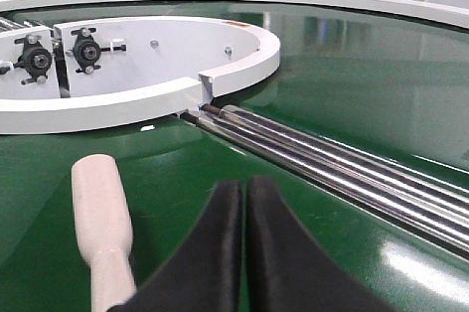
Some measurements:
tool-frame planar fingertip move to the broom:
left by 9.8 centimeters, down by 14.2 centimeters
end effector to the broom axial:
20.0 centimeters
